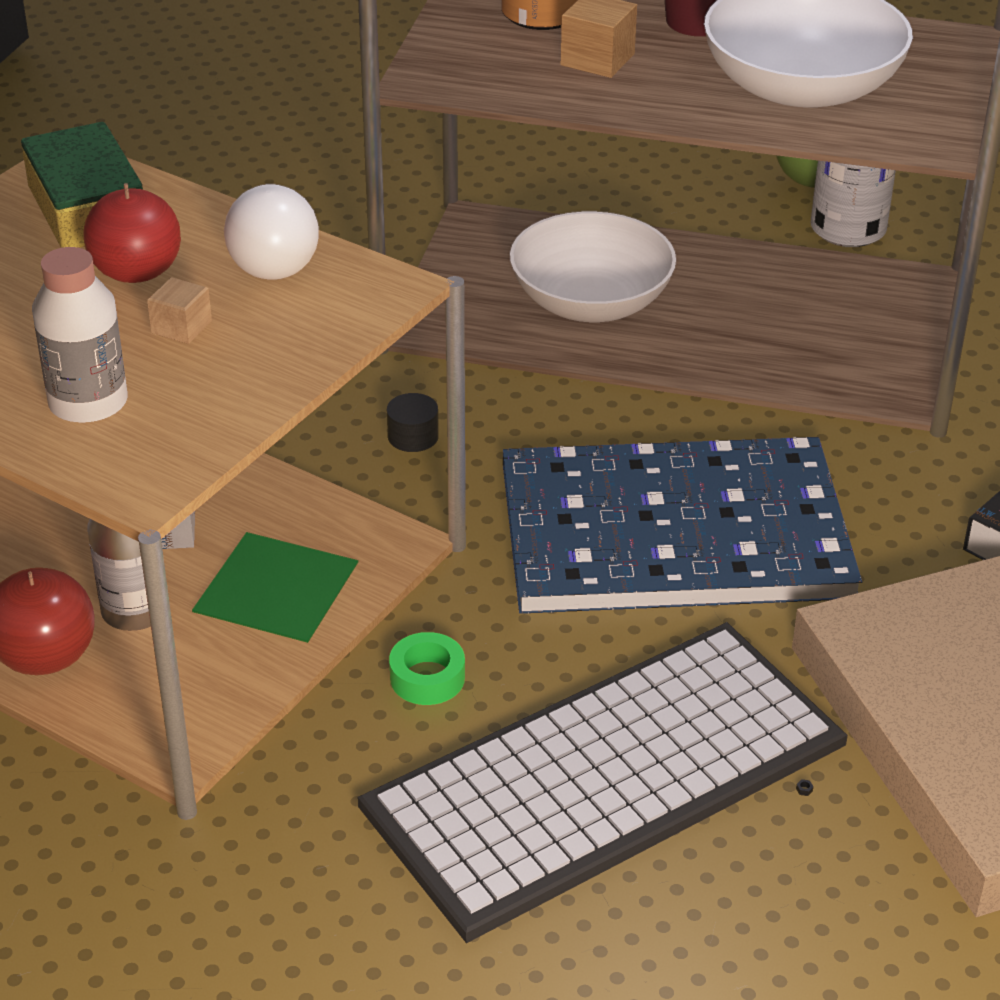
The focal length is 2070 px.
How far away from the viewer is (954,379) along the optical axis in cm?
160.8

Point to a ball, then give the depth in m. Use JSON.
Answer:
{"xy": [271, 232], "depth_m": 1.344}

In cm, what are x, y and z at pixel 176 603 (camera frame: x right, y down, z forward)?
(-23.1, 7.4, 147.9)

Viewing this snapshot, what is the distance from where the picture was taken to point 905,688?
1375mm

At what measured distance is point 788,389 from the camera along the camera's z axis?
1.68 m

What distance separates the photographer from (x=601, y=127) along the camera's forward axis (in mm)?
1546

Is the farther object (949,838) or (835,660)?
(835,660)

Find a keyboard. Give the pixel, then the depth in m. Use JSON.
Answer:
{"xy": [597, 778], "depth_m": 1.343}

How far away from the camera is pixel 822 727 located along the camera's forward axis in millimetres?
1378

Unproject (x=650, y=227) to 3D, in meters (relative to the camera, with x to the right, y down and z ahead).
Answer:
(0.129, -0.234, 1.784)

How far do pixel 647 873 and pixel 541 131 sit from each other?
36.08 inches

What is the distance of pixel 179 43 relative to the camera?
2.13m

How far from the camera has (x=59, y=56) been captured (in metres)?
2.11

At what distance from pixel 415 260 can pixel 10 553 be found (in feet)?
1.61

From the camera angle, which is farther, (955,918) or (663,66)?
(663,66)

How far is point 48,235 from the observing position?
1428 mm

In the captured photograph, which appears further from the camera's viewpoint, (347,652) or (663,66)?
(663,66)

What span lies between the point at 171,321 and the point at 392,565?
28.0 cm

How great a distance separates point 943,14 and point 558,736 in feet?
3.76
